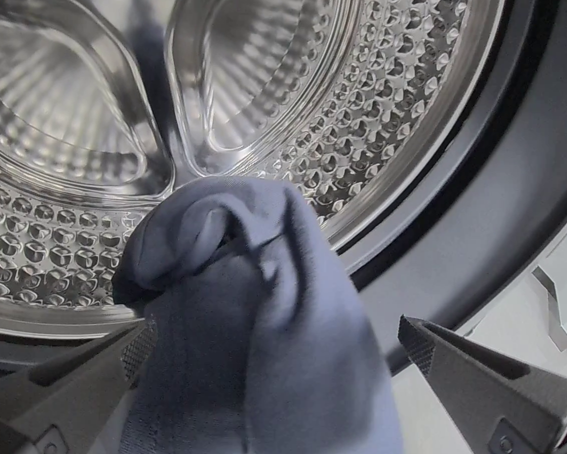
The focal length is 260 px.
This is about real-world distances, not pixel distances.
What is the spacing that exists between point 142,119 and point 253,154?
0.159 metres

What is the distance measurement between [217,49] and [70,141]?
0.625ft

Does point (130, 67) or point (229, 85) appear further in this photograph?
point (229, 85)

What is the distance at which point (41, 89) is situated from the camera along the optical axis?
172mm

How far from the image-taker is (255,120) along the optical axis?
32.2cm

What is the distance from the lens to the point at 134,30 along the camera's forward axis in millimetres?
172

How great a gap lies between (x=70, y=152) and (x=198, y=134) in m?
0.152

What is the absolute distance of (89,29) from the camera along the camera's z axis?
15.4 cm

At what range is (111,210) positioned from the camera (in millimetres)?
271

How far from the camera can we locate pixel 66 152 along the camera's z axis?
0.737 ft

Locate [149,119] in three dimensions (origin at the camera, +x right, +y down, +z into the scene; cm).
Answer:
(-14.3, -11.2, 24.0)

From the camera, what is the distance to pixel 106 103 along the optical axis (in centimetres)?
21.1

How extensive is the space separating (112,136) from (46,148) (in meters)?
0.078

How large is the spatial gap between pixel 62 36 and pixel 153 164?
17.2 cm

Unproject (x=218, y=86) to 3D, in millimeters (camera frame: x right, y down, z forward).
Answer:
(-72, -156, 258)

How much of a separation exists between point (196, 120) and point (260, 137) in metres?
0.098

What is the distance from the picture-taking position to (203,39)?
20.5cm

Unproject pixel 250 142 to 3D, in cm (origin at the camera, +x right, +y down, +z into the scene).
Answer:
(-4.5, -11.5, 34.2)

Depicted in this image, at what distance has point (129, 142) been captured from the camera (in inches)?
9.96

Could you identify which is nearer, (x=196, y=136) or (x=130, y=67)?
(x=130, y=67)
